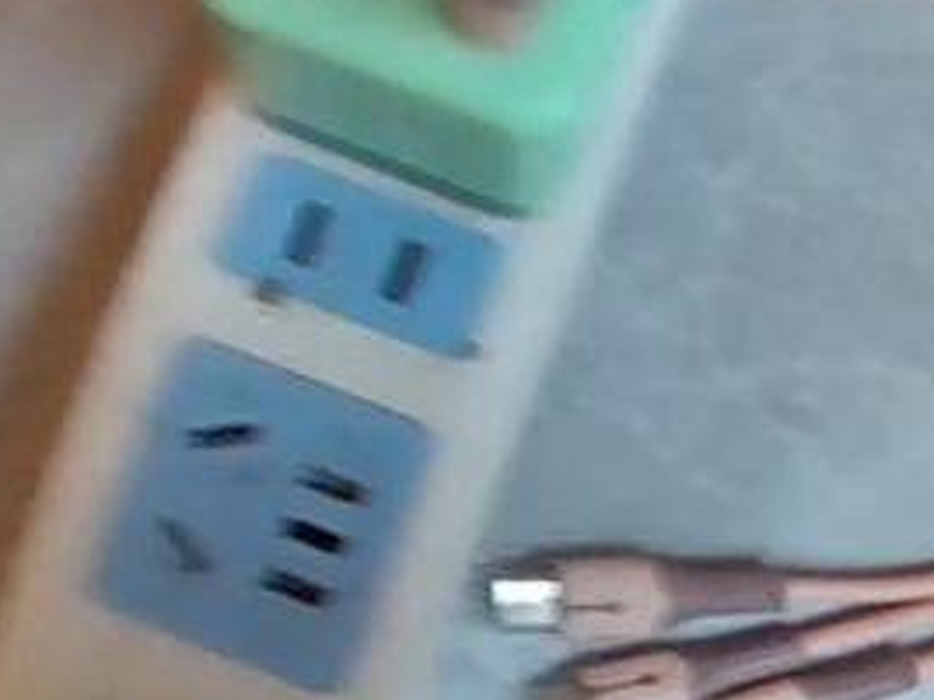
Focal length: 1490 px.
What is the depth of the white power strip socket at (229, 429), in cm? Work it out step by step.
True span ~ 5.1 cm
Edge pixels: (85, 376), (482, 522)
Span in the image = sqrt((482 - 85)**2 + (522 - 376)**2) = 423 px
Depth = focal length * true span / span in the image = 1490 * 5.1 / 423 = 18.0 cm
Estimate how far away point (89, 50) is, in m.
0.20
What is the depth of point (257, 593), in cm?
16.5
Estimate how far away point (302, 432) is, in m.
0.17
